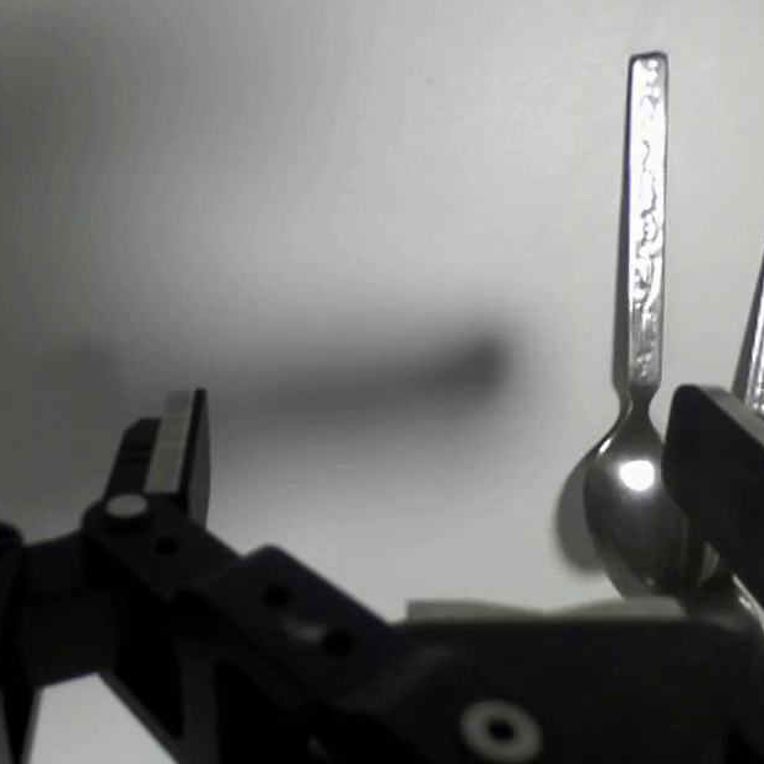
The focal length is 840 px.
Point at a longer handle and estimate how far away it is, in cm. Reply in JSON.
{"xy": [650, 65], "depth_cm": 18.8}
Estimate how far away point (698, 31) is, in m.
0.19
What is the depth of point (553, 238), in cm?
19.7
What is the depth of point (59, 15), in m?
0.18
